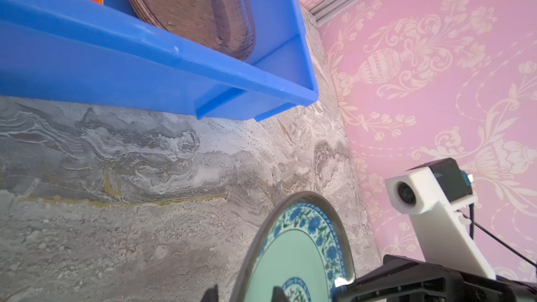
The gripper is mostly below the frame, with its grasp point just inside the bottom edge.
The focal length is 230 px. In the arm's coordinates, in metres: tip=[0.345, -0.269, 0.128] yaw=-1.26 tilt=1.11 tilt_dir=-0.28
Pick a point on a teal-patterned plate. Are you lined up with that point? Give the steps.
Teal-patterned plate: at (315, 254)
Going straight down, the gripper lands at: (127, 283)
Error right in the image ≈ 0.086 m
Error up in the image ≈ 0.018 m
Image right, in the arm's axes = (cos(yaw), sin(yaw)) = (cos(-1.26), sin(-1.26)) = (0.306, -0.952)
Image up, in the arm's axes = (-sin(yaw), cos(yaw)) = (0.952, 0.306)
Move = error right × image right + error up × image up = 0.086 × (0.306, -0.952) + 0.018 × (0.952, 0.306) = (0.043, -0.076) m
New position = tip + move = (0.345, -0.269) + (0.043, -0.076) = (0.388, -0.345) m
Distance to move = √(0.043² + (-0.076)²) = 0.087 m
Lined up (within 0.02 m)? 0.087 ≥ 0.02, so no
